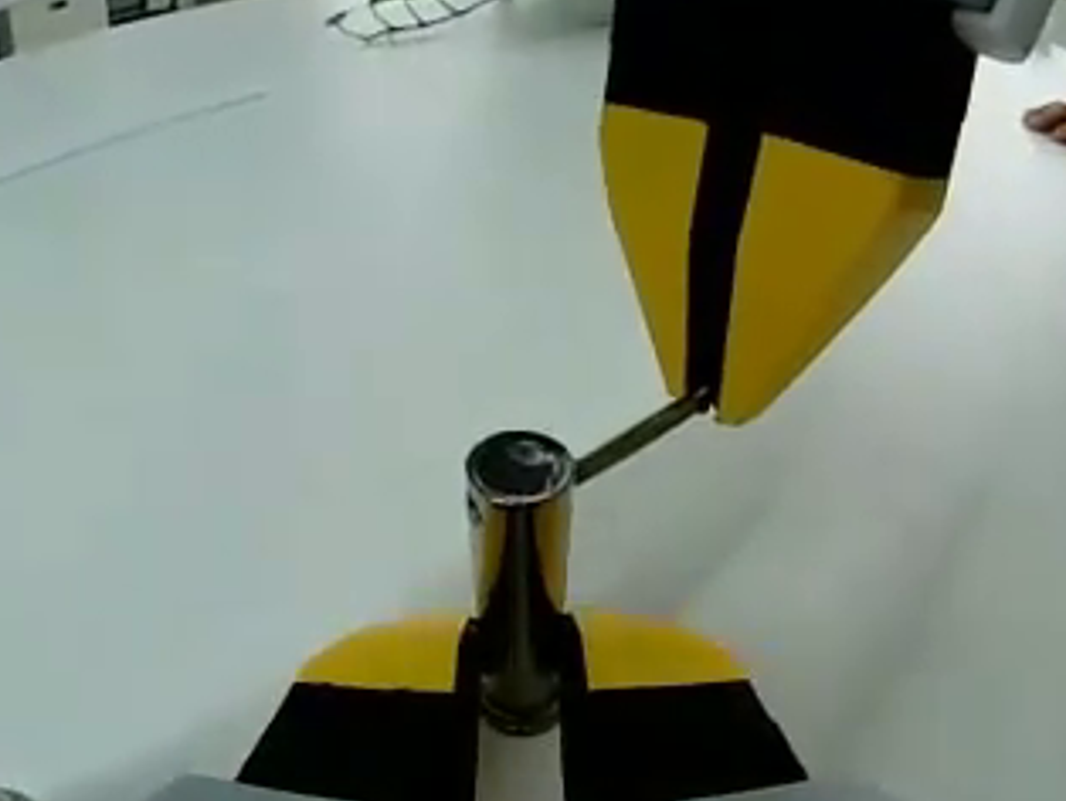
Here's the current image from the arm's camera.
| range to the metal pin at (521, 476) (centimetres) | 9 |
